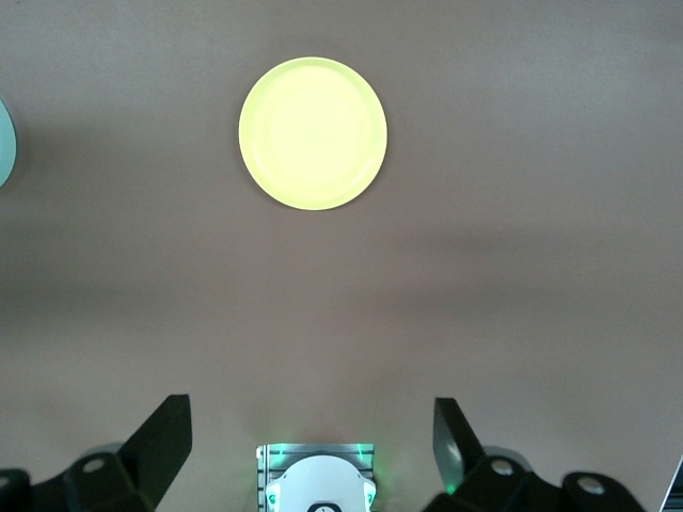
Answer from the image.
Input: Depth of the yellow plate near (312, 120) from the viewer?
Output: Approx. 52 centimeters
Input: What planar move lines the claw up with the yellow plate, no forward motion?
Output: 3 centimeters left; 19 centimeters up
